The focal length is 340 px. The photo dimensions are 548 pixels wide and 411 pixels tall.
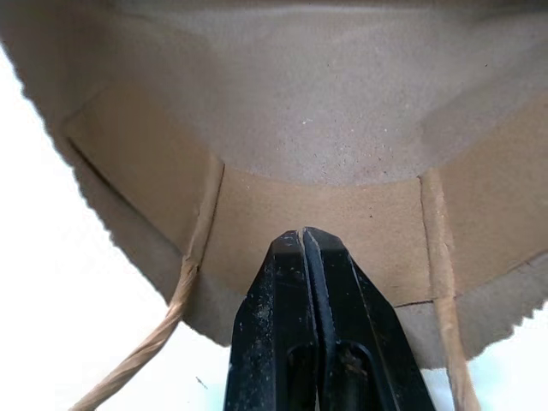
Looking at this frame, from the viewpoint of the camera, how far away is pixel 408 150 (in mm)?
129

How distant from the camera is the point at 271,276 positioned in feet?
0.23

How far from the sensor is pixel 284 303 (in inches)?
2.51

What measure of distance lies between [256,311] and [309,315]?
0.01 meters

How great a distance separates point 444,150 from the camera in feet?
0.42

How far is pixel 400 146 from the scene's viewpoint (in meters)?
0.13

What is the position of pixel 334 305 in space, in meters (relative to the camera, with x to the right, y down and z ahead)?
(0.012, 0.019, 0.064)

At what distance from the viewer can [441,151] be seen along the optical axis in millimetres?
127

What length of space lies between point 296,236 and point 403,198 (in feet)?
0.20

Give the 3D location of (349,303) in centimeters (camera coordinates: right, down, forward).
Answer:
(1.5, 1.9, 6.4)

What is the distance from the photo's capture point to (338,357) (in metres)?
0.06

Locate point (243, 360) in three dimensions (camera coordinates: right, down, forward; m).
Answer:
(-0.005, 0.027, 0.057)

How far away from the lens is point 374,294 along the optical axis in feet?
0.23

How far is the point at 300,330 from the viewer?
0.192ft

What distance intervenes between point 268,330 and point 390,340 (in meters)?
0.02
